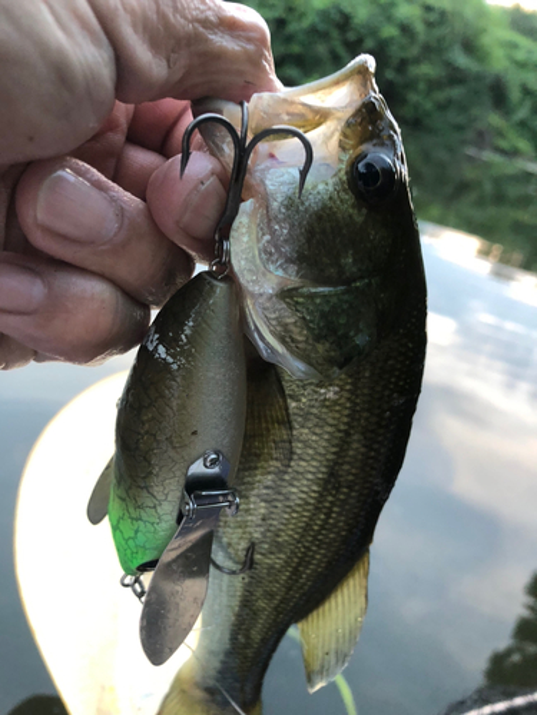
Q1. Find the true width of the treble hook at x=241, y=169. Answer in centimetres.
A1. 2

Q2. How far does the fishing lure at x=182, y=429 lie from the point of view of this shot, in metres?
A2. 0.11

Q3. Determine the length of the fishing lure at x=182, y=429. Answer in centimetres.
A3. 9

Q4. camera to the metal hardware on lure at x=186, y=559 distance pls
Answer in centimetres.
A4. 12

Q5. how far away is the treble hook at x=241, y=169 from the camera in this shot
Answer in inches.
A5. 4

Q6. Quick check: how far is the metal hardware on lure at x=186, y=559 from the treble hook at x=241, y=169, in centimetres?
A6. 6

